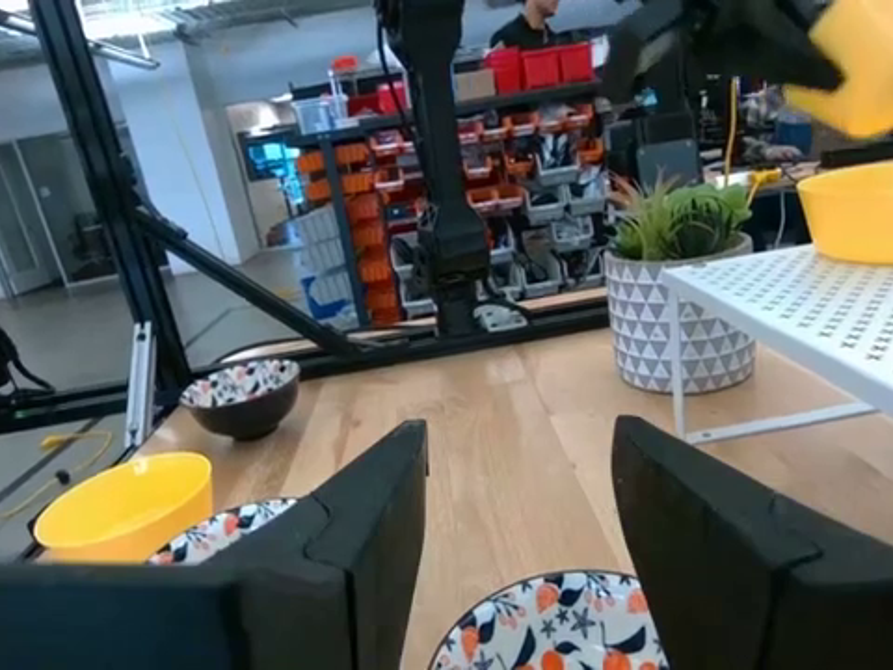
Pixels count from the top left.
the patterned bowl near (568, 620) horizontal side vs hand: Right
fingertip offset to the yellow mini bowl near (166, 484): Left: 23.9 centimeters, then down: 21.5 centimeters, then forward: 30.3 centimeters
the patterned bowl near (568, 620) ahead of fingertips along the approach axis: 11.0 centimeters
Up/down to aim the jaws at the patterned bowl near (568, 620) (camera frame): Down
